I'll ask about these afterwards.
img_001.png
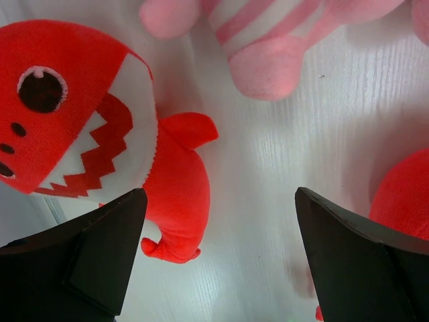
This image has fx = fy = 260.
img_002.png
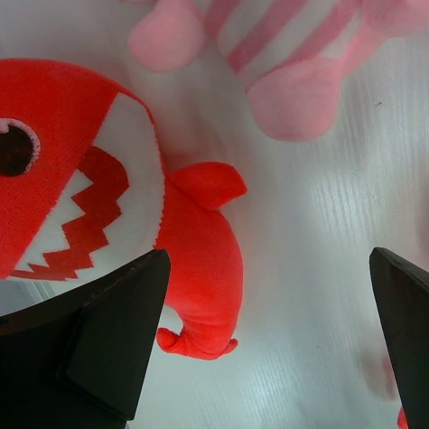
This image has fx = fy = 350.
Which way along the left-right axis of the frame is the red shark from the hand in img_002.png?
left
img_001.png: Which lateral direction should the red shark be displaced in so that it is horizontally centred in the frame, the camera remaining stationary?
right
